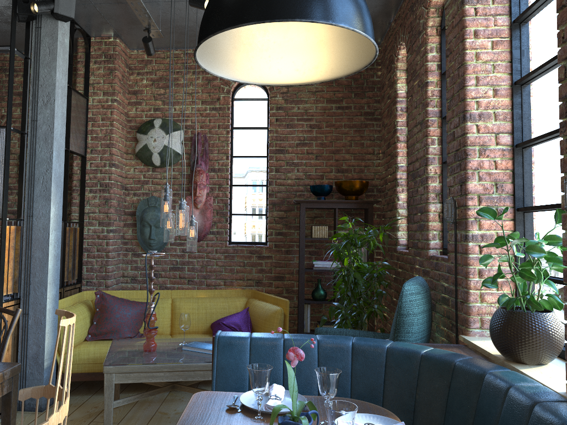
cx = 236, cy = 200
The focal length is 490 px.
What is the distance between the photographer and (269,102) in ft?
16.9

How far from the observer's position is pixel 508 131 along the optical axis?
2.64 metres

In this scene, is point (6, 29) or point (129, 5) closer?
point (129, 5)

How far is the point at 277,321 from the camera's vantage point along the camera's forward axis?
168 inches

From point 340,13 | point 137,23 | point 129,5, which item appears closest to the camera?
point 340,13

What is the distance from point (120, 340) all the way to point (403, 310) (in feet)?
7.09

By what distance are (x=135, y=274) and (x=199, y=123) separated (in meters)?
1.74

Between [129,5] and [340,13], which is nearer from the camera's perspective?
[340,13]

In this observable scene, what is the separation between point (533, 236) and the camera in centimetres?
249

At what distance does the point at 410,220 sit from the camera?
3.80m

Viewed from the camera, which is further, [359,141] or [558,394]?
[359,141]

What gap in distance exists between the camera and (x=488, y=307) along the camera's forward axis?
8.49 ft

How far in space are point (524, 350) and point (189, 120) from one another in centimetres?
390

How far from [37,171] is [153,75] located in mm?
2007

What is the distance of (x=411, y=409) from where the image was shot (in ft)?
7.19

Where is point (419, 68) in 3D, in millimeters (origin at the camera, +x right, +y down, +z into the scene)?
(1334, -965, 3578)

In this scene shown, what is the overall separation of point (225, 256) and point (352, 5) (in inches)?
158

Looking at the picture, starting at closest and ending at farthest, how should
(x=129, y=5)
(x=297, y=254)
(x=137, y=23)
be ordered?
(x=129, y=5), (x=137, y=23), (x=297, y=254)

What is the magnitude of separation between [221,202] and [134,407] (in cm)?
217

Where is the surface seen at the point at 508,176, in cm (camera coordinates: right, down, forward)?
(146, -12, 262)

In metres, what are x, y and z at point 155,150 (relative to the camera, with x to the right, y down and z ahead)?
(-0.85, -0.52, 5.09)

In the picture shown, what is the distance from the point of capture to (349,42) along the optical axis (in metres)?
1.54

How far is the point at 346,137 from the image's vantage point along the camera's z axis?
16.5ft
